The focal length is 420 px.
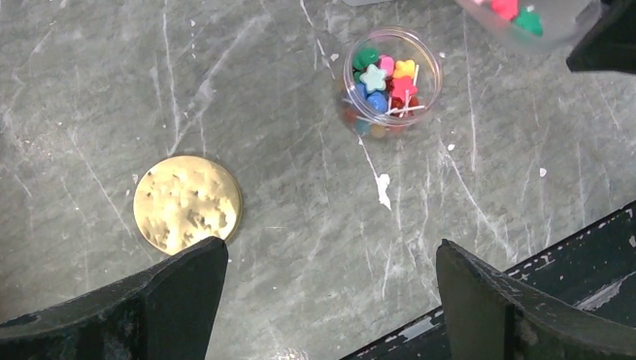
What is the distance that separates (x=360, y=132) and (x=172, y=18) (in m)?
0.193

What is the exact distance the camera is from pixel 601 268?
0.416 m

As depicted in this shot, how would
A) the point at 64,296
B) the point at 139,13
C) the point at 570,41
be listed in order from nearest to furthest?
the point at 570,41, the point at 64,296, the point at 139,13

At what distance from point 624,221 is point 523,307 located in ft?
1.492

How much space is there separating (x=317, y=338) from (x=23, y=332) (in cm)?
31.8

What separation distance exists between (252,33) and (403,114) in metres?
0.155

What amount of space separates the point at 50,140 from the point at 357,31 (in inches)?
11.07

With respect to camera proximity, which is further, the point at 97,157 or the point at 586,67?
the point at 97,157

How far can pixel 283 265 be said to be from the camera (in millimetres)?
364

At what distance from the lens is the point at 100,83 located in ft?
1.180

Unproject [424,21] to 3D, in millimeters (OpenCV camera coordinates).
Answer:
(108, -159, 421)

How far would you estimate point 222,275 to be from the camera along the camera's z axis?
0.487 feet

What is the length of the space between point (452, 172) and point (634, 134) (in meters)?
0.235

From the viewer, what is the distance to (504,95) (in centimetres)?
42.6

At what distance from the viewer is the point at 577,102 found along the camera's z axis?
1.447 feet

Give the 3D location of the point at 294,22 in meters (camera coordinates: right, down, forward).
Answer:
(-0.021, -0.146, 0.397)

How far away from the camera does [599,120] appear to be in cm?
44.3

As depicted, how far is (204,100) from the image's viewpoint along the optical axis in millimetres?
372

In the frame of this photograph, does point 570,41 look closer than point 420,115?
Yes

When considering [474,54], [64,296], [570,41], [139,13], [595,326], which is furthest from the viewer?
[474,54]

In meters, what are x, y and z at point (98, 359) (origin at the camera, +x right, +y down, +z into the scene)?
(-0.039, 0.032, 0.075)

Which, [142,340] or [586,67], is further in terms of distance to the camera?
[586,67]

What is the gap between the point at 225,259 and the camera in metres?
0.149
